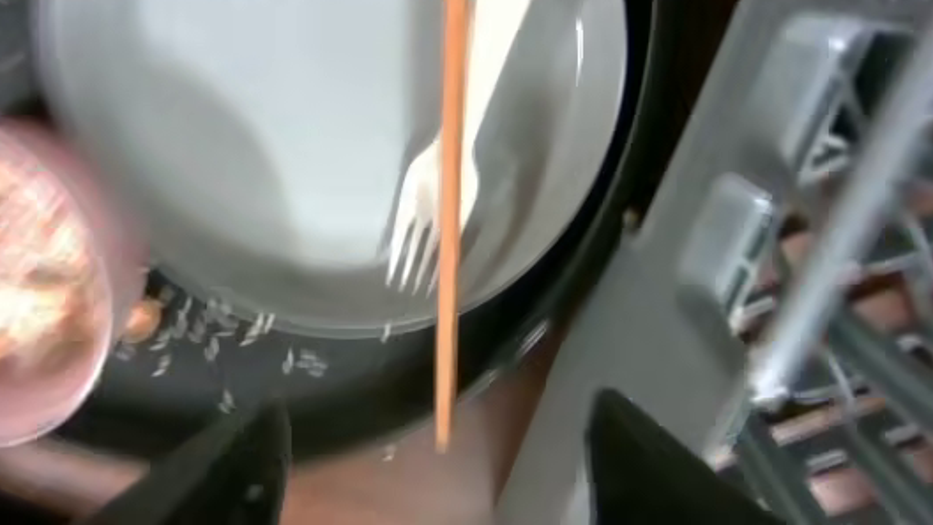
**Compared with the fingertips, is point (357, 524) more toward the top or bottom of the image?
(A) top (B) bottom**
(B) bottom

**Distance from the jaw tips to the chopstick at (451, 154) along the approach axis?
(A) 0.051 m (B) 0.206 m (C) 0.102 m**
(C) 0.102 m

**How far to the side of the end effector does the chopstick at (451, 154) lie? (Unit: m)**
0.007 m to the right.

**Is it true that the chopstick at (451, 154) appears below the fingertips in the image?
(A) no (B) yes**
(A) no

